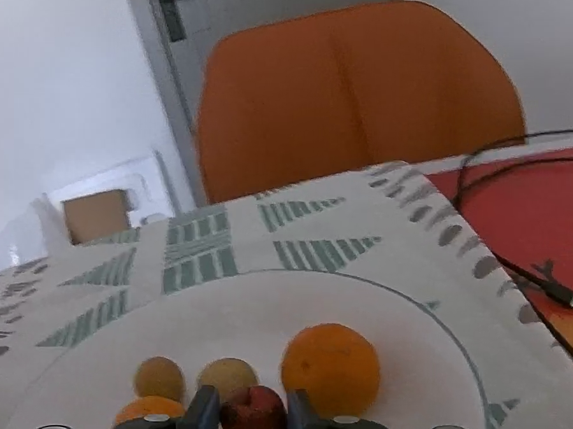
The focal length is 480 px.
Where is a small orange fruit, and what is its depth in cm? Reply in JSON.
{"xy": [328, 362], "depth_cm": 18.3}
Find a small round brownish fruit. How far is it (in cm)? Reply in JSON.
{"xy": [159, 376], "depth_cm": 22.3}
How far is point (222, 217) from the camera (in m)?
0.424
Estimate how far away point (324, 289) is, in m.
0.229
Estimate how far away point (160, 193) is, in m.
1.643
